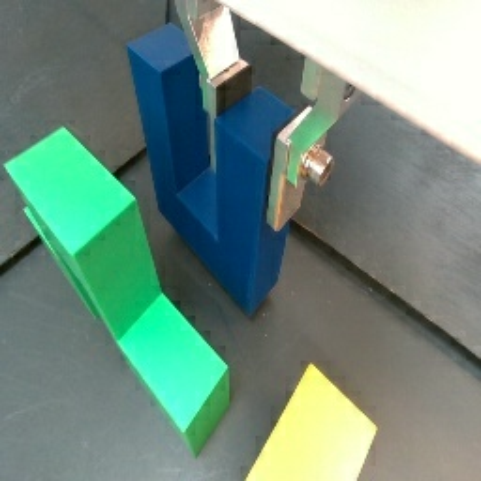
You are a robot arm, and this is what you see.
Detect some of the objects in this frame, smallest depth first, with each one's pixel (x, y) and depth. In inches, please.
- green block: [89, 222]; 4.6 in
- yellow block: [320, 434]; 5.4 in

